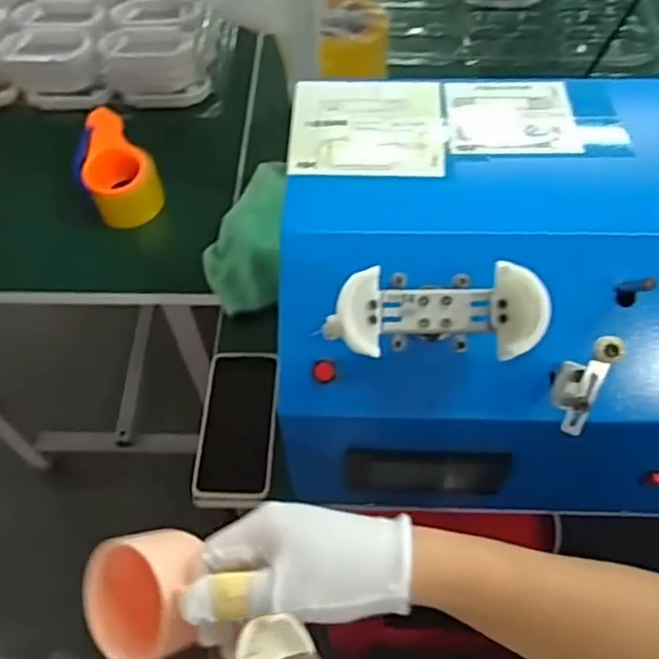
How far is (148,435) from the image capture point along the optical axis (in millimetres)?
1348

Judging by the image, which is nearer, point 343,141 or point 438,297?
point 438,297

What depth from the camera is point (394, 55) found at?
1095 mm

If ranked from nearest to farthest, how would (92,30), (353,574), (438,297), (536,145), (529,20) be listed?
1. (353,574)
2. (438,297)
3. (536,145)
4. (92,30)
5. (529,20)

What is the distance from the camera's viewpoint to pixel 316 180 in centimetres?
53.5

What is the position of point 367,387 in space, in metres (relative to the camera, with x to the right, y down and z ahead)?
(0.029, 0.044, 0.505)

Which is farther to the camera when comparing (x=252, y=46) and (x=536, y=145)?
(x=252, y=46)

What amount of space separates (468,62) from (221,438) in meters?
0.728

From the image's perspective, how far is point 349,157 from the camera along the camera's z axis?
54.9 cm

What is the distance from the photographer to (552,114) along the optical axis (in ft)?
1.861

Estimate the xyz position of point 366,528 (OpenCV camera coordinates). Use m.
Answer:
(0.020, 0.105, 0.354)

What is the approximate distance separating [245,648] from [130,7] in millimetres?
1032

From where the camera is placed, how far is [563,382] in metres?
0.460

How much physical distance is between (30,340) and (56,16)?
96.3cm

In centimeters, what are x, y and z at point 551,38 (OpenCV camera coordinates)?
(35.7, -46.9, 107.5)

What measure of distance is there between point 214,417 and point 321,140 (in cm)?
32.7

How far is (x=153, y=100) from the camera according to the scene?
1.023 m

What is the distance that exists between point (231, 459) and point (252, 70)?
66.8 centimetres

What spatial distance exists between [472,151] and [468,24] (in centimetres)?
69.2

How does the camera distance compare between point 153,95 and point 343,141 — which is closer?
point 343,141

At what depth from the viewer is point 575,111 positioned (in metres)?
0.577

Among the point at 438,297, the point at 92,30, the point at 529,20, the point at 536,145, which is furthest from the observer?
the point at 529,20

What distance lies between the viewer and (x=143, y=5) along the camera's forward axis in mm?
1037
